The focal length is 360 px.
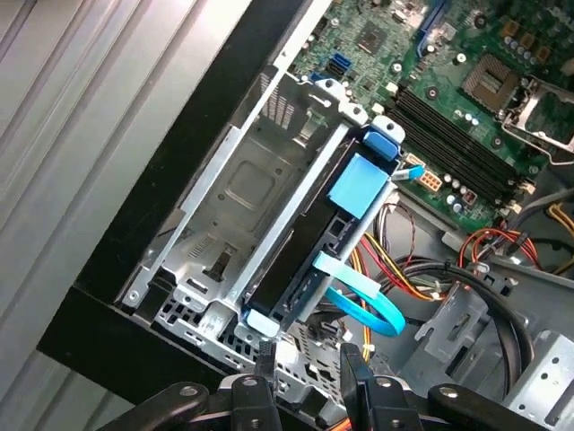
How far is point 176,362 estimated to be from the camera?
16.0 cm

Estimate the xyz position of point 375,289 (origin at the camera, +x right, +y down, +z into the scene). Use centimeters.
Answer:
(4.2, 3.3, 16.9)

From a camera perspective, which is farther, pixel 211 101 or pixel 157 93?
pixel 157 93

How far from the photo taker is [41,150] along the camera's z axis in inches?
12.40

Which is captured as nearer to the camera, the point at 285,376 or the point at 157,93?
the point at 285,376

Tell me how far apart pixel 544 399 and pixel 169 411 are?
0.644ft

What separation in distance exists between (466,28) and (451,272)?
0.21m

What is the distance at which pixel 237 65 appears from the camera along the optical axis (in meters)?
0.15

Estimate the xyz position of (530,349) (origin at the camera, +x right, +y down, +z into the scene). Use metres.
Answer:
(0.154, 0.082, 0.221)

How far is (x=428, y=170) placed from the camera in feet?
1.04

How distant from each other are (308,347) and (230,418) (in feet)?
0.57

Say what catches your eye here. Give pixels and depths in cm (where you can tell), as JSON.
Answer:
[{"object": "disk", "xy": [291, 268], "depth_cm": 18.0}, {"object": "silver drive cage", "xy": [232, 192], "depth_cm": 32.5}, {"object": "blue data cable", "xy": [387, 311]}]

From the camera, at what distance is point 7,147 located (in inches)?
12.32

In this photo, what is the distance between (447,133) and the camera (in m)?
0.31

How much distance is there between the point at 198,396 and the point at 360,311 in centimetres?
14.3

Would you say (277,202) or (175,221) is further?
(277,202)

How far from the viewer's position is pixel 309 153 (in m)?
0.32

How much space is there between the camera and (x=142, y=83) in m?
0.32
